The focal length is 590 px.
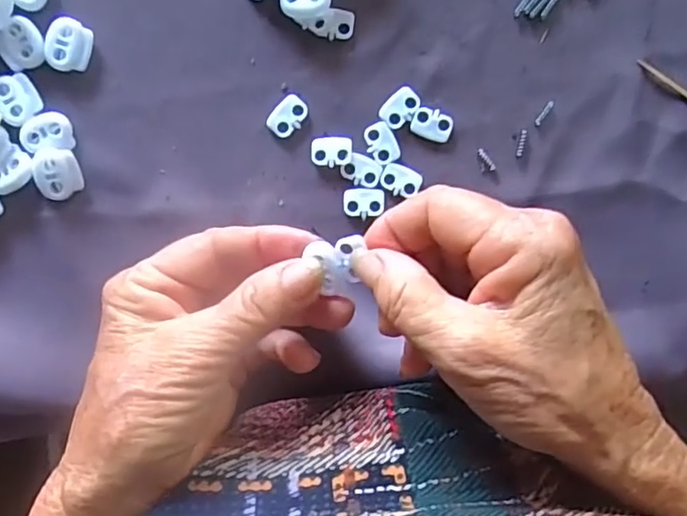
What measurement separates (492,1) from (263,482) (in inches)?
8.89

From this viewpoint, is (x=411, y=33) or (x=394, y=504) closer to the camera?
(x=394, y=504)

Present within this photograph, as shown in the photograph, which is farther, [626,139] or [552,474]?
[626,139]

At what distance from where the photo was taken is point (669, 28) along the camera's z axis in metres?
0.27

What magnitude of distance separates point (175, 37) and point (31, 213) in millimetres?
103

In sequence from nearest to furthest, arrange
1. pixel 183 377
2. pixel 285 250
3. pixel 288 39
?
1. pixel 183 377
2. pixel 285 250
3. pixel 288 39

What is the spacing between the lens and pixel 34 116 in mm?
261

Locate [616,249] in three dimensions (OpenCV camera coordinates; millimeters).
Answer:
(131, -4, 282)

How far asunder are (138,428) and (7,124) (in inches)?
5.89

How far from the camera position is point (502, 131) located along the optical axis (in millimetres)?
271

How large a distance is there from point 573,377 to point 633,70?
161mm

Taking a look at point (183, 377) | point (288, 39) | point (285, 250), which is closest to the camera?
point (183, 377)

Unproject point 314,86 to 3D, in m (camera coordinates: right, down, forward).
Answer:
(-0.013, -0.077, 0.266)

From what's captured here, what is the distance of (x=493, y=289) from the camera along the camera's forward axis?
19.5cm

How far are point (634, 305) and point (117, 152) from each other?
253mm

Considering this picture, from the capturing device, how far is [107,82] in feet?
0.87

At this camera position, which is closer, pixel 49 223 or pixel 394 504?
pixel 394 504

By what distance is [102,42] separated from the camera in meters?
0.26

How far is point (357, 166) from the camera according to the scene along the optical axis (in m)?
0.27

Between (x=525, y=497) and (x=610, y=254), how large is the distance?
129mm

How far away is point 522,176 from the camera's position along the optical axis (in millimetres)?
273

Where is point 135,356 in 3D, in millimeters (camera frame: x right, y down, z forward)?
(-76, 36, 215)

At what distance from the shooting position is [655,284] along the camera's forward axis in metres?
0.28
